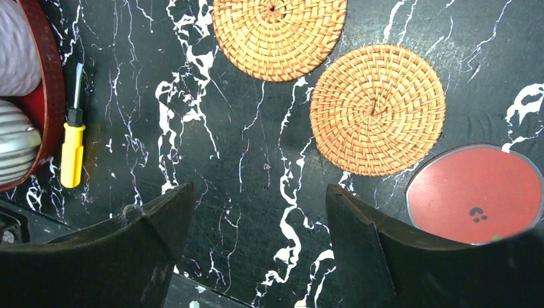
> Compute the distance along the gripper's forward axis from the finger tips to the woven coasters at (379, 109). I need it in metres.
Still 0.077 metres.
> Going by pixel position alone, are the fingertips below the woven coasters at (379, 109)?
Yes.
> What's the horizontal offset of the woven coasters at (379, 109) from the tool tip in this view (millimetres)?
About 89 millimetres to the right, I think.
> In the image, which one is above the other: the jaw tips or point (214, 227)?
The jaw tips appear above point (214, 227) in the image.
